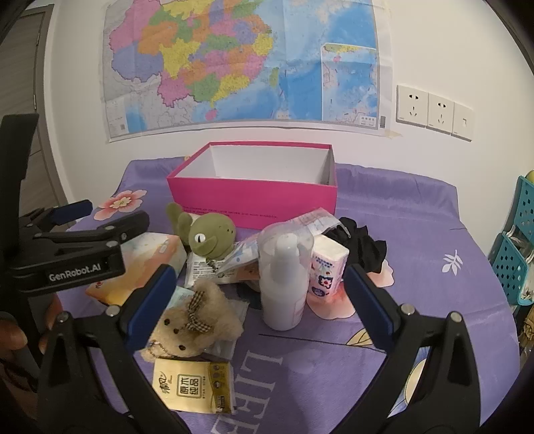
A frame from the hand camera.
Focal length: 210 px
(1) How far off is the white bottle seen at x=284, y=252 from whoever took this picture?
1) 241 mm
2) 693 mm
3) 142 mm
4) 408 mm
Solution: 3)
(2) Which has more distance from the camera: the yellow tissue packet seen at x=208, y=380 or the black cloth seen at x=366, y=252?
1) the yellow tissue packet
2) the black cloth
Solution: 2)
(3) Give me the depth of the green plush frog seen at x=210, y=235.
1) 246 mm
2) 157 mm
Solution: 1)
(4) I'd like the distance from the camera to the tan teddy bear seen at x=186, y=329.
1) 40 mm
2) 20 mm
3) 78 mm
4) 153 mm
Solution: 4)
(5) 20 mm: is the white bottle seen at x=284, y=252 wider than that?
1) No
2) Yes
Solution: 2)
